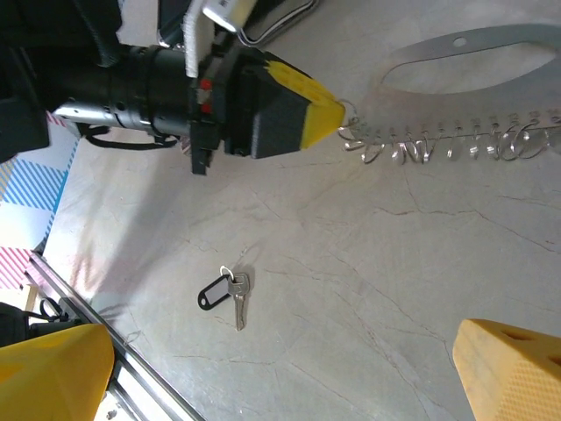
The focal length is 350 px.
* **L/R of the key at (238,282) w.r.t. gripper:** Left
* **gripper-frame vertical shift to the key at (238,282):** 0.137 m down
